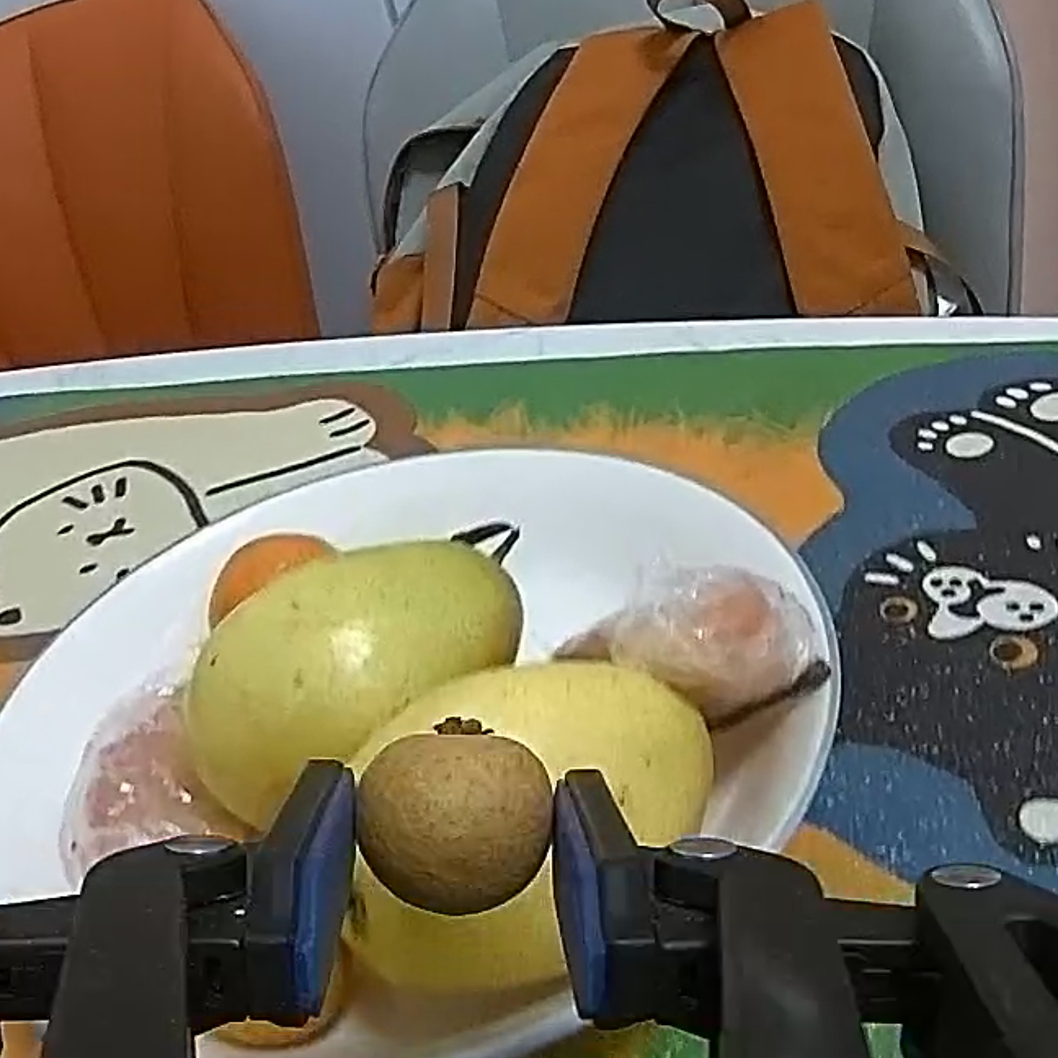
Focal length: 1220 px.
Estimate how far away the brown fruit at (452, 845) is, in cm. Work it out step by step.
Actual span ≈ 2.3 cm
Edges: (450, 915), (458, 719)
Span in pixels = sqrt((458 - 450)^2 + (915 - 719)^2) = 196 px
Depth = focal length * actual span / span in pixels = 1220 * 2.3 / 196 = 14.3 cm
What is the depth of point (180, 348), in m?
1.137
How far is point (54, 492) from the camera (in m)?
0.494
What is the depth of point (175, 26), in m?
1.037
